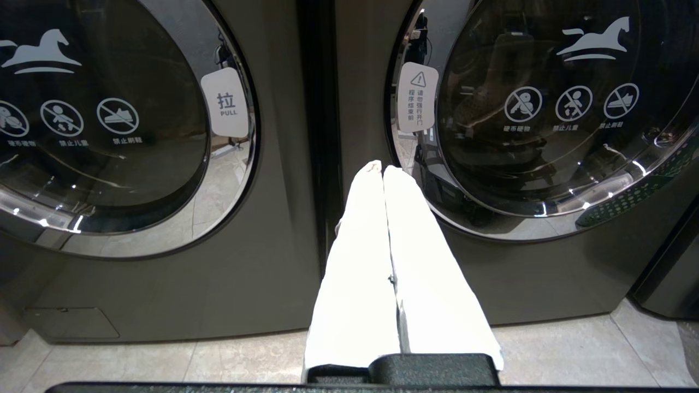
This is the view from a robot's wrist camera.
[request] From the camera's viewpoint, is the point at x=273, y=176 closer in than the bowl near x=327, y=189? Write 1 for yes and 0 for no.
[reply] Not in view
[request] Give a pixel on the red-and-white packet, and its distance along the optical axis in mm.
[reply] Not in frame
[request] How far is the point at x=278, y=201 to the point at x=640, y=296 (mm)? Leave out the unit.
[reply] 894
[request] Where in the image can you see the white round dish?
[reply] Not in the image
